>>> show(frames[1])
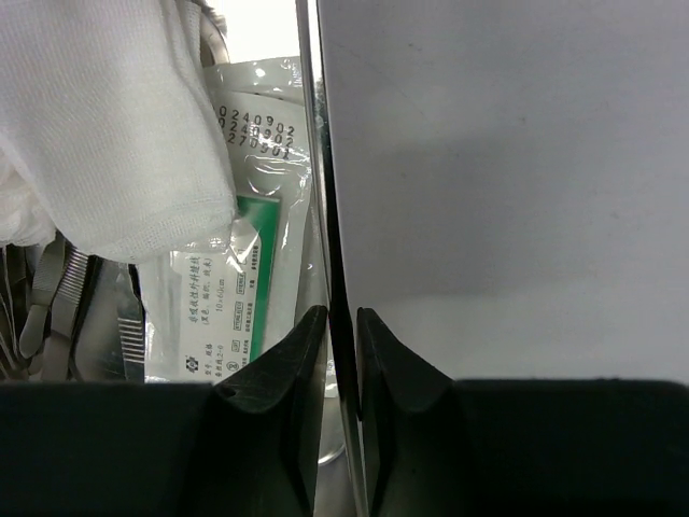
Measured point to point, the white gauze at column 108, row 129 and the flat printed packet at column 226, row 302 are 0.067 m apart.
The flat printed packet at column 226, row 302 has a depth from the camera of 0.148 m.
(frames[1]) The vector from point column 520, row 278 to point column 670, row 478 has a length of 0.136 m.
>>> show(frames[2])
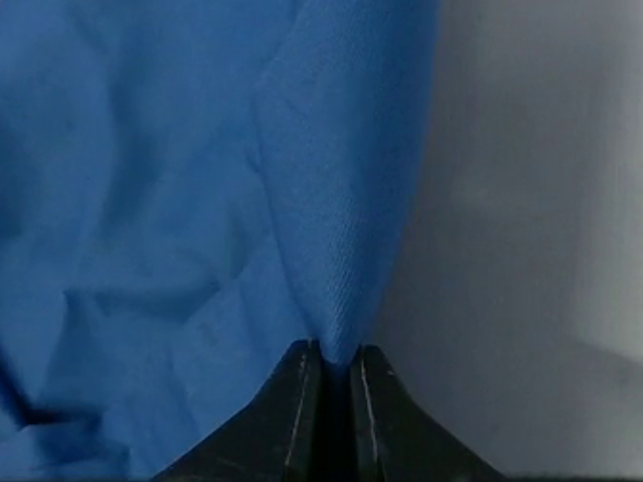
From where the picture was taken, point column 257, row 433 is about 0.096 m away.
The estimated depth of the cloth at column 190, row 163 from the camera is 0.253 m.
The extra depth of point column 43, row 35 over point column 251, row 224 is 0.059 m.
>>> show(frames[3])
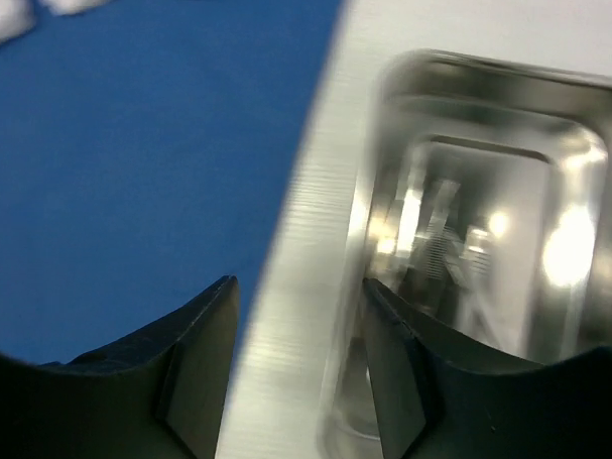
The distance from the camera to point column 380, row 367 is 0.110 m.
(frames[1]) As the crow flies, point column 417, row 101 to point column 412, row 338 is 0.091 m.
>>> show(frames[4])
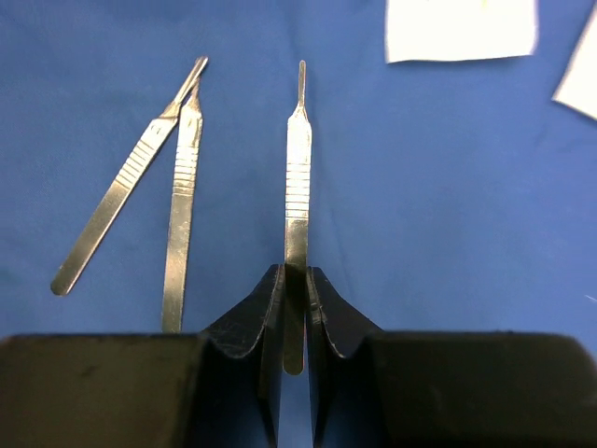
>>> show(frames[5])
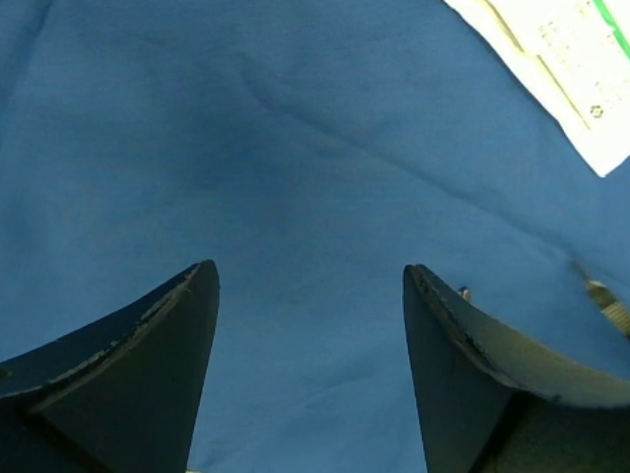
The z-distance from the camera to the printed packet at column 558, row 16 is 0.210 m.
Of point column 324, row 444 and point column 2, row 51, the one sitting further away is point column 324, row 444.
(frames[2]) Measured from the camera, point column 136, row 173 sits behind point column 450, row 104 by 0.060 m.
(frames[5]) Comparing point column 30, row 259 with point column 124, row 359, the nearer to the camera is point column 124, row 359.
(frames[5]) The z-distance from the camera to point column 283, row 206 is 0.233 m.
